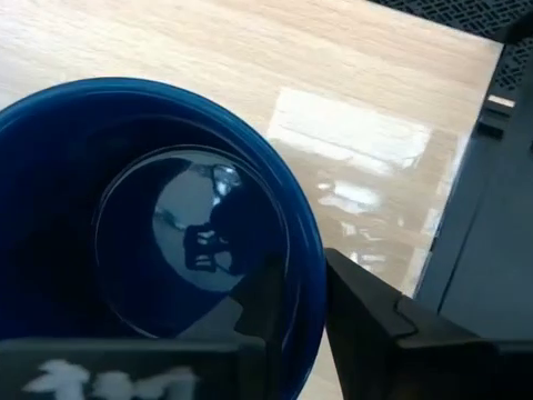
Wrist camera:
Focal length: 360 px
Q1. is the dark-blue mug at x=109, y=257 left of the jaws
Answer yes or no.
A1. Yes.

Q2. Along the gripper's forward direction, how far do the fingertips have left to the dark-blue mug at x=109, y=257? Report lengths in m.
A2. 0.029m.

